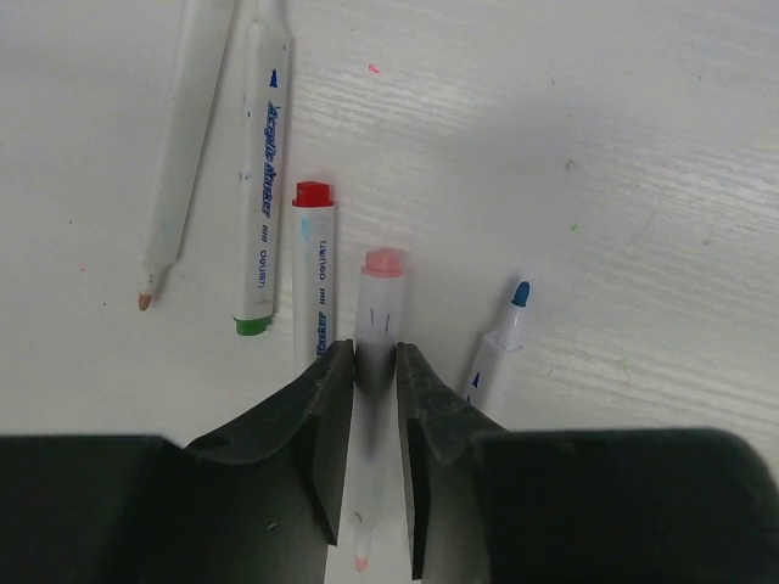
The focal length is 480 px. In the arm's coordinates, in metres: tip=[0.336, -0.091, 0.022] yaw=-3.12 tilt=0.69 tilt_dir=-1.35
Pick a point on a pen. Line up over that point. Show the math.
Pen: at (203, 27)
Going straight down, the gripper lands at: (374, 350)
Offset right in the image ≈ -0.048 m
Offset up in the image ≈ 0.095 m
Image right, in the arm's axes = (cos(yaw), sin(yaw)) = (cos(-3.12), sin(-3.12)) = (-1.000, -0.022)
Image up, in the arm's axes = (-sin(yaw), cos(yaw)) = (0.022, -1.000)
Move = offset right × image right + offset up × image up = -0.048 × (-1.000, -0.022) + 0.095 × (0.022, -1.000) = (0.050, -0.094) m
Target = tip + move = (0.336, -0.091) + (0.050, -0.094) = (0.386, -0.185) m
Length of the move = √(0.050² + (-0.094)²) = 0.106 m
Already lined up (within 0.02 m)? 0.106 ≥ 0.02, so no
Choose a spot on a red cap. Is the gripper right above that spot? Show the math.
Red cap: at (312, 194)
Going straight down, the gripper lands at: (374, 350)
Offset right in the image ≈ -0.018 m
Offset up in the image ≈ 0.047 m
Image right, in the arm's axes = (cos(yaw), sin(yaw)) = (cos(-3.12), sin(-3.12)) = (-1.000, -0.022)
Image up, in the arm's axes = (-sin(yaw), cos(yaw)) = (0.022, -1.000)
Move = offset right × image right + offset up × image up = -0.018 × (-1.000, -0.022) + 0.047 × (0.022, -1.000) = (0.019, -0.047) m
Target = tip + move = (0.336, -0.091) + (0.019, -0.047) = (0.355, -0.138) m
Length of the move = √(0.019² + (-0.047)²) = 0.051 m
Lined up (within 0.02 m)? 0.051 ≥ 0.02, so no
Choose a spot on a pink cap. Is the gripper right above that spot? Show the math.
Pink cap: at (382, 262)
Going straight down, the gripper lands at: (374, 350)
Offset right in the image ≈ 0.003 m
Offset up in the image ≈ 0.027 m
Image right, in the arm's axes = (cos(yaw), sin(yaw)) = (cos(-3.12), sin(-3.12)) = (-1.000, -0.022)
Image up, in the arm's axes = (-sin(yaw), cos(yaw)) = (0.022, -1.000)
Move = offset right × image right + offset up × image up = 0.003 × (-1.000, -0.022) + 0.027 × (0.022, -1.000) = (-0.002, -0.027) m
Target = tip + move = (0.336, -0.091) + (-0.002, -0.027) = (0.334, -0.118) m
Length of the move = √((-0.002)² + (-0.027)²) = 0.027 m
Lined up (within 0.02 m)? 0.027 ≥ 0.02, so no
